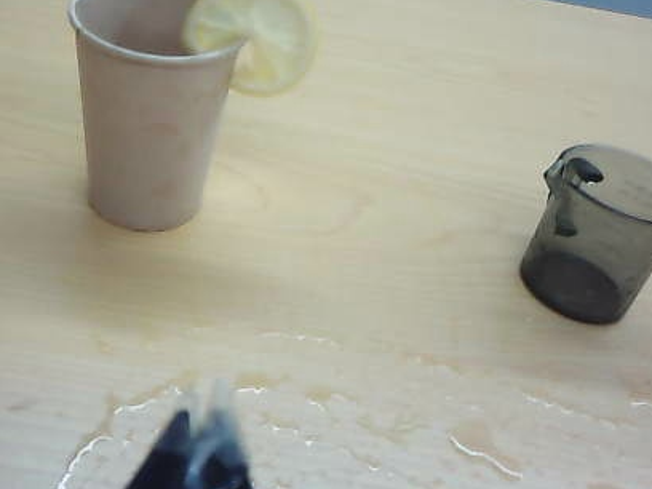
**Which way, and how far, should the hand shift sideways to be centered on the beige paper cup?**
4.0 centimeters left.

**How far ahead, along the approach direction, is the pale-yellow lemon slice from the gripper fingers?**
21.2 centimeters.

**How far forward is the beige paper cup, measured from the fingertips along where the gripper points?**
19.1 centimeters.

